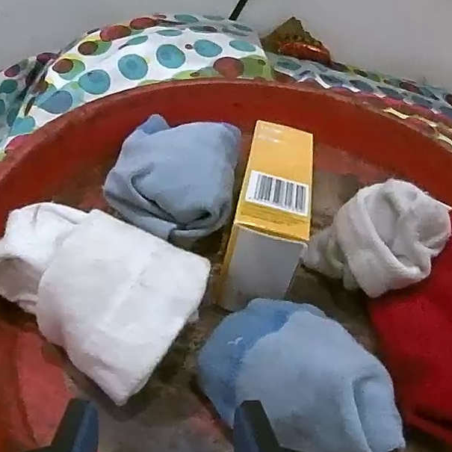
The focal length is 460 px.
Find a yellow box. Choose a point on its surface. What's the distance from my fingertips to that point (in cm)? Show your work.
Where the fingertips would meet: pixel (162, 407), depth ≈ 13.1 cm
Yellow box: pixel (273, 215), depth ≈ 17.1 cm
Forward = object depth - fingertip depth = 17.1 - 13.1 = 4.0 cm
Right of the fingertips ≈ 4.2 cm
Down from the fingertips ≈ -6.2 cm
Total distance = √(forward² + right² + down²) = √(4.0² + 4.2² + (-6.2)²) = 8.5 cm
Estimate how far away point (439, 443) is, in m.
0.165
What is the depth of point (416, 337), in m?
0.168
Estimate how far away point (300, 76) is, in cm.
37.7
